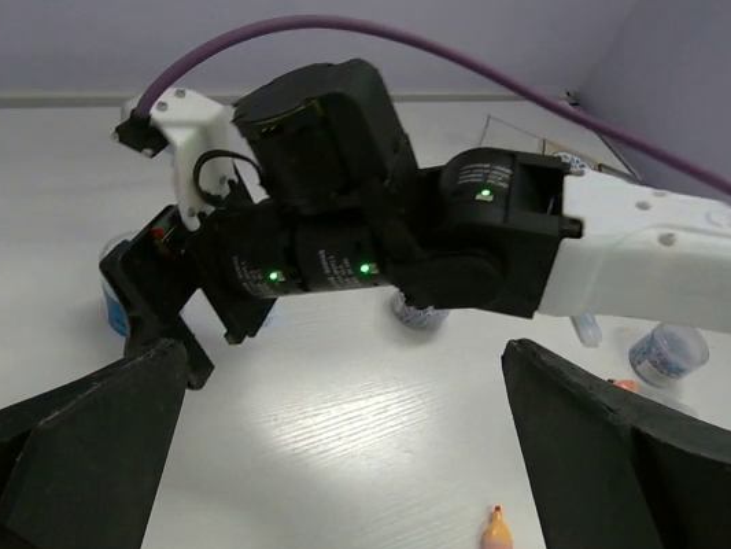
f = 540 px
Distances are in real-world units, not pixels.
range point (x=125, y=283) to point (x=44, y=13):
16.7 in
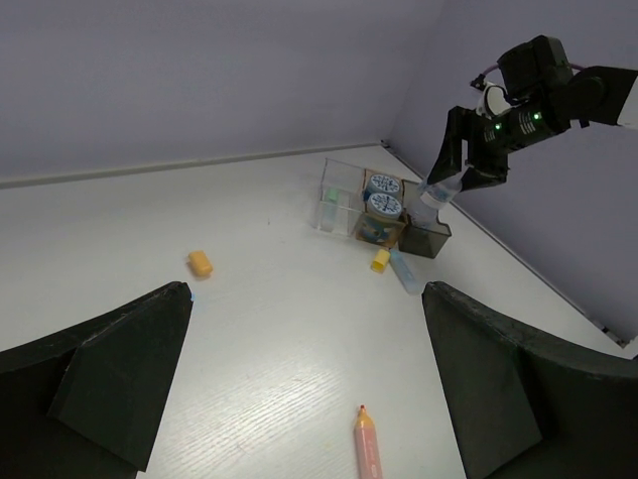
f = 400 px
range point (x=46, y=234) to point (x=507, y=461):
24.7 in
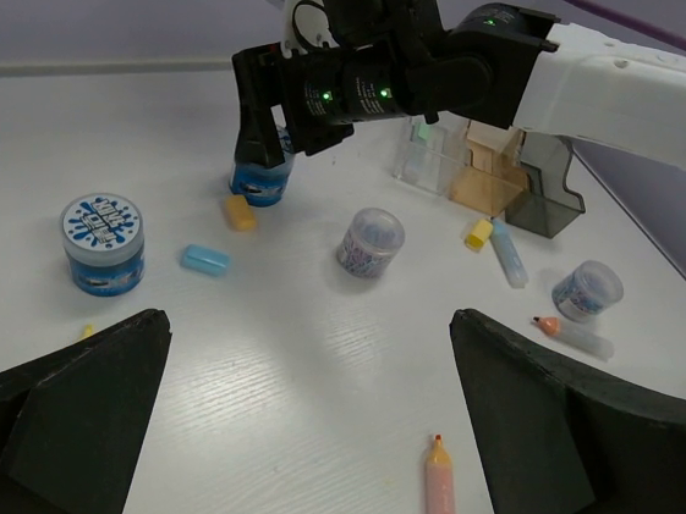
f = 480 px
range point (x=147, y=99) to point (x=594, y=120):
19.2 in
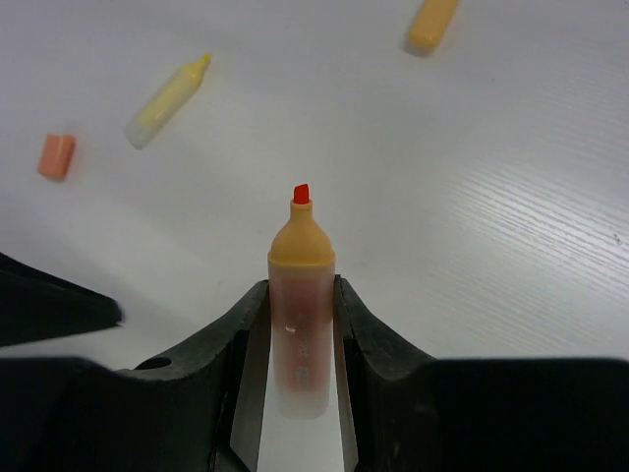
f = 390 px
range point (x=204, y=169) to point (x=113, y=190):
3.7 in
